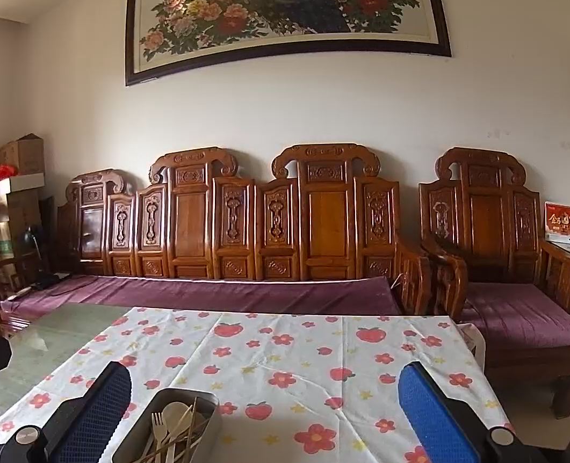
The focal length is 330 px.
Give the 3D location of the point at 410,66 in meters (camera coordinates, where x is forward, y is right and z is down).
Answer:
(1.445, 0.634, -0.850)

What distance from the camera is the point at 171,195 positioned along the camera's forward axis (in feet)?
5.626

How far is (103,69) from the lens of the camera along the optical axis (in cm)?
171.1

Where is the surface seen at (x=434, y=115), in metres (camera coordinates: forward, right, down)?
(1.471, 0.745, -0.596)

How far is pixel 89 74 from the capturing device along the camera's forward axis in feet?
5.681

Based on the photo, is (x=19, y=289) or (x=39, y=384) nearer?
(x=39, y=384)

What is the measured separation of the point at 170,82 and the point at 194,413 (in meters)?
1.726

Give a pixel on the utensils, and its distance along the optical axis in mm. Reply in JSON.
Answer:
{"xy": [170, 441], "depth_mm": 420}

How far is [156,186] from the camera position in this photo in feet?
5.689

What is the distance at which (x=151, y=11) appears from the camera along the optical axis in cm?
157.2

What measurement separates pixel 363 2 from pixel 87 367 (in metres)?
1.926

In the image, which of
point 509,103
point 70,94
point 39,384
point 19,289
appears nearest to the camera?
point 39,384

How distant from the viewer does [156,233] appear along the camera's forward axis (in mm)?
1723

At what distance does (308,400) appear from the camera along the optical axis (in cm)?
56.1

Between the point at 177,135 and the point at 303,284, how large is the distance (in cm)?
105.8

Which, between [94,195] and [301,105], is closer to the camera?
[301,105]

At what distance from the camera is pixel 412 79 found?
145.8 centimetres

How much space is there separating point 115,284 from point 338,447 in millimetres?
1528
